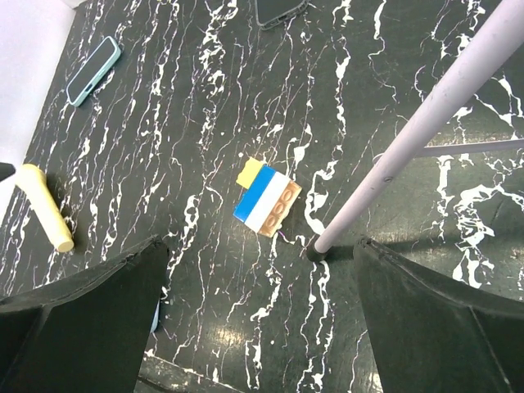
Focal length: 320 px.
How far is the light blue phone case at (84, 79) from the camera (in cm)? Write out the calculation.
Physical size ≈ 15.7 cm
Edge pixels: (68, 100), (116, 42)
Size in the image = sqrt((116 - 68)^2 + (100 - 42)^2) = 75 px
Depth = focal length * physical size / size in the image = 320 * 15.7 / 75 = 67.0 cm
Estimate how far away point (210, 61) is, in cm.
48.5
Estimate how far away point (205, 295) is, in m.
0.370
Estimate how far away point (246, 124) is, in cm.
41.2
